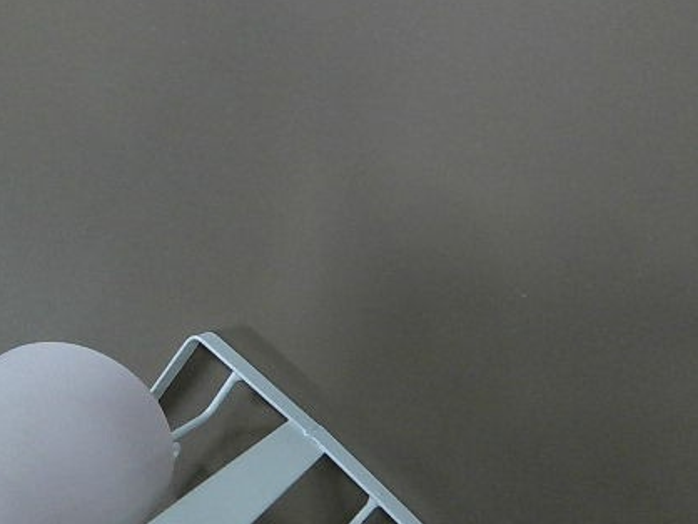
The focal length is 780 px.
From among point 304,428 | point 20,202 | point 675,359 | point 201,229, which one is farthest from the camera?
point 20,202

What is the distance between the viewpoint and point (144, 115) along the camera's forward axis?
348mm

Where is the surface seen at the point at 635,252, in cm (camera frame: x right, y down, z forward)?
(10.7, -0.3, 29.3)

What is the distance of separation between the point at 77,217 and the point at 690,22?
268mm

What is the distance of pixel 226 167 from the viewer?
1.109ft

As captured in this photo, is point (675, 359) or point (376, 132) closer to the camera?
point (675, 359)

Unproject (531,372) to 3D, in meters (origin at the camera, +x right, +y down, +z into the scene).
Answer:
(0.072, 0.044, 0.305)

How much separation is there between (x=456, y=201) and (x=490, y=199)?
0.043 ft

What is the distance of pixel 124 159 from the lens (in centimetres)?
35.2

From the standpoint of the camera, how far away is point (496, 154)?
306mm

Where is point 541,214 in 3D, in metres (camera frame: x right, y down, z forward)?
(0.075, -0.018, 0.302)

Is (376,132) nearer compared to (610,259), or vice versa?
(610,259)

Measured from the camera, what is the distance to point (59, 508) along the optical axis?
20.5 cm

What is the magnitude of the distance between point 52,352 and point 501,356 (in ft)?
0.55

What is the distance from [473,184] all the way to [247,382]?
0.12 m

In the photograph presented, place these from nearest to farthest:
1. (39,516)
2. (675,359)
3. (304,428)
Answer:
(39,516)
(675,359)
(304,428)

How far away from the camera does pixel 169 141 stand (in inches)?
13.59

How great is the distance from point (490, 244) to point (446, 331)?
39 millimetres

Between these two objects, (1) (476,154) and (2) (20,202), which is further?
(2) (20,202)

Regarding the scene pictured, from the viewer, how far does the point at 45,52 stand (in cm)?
36.1

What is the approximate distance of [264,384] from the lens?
1.076 ft

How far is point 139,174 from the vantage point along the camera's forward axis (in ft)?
1.15

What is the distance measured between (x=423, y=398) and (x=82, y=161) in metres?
0.19
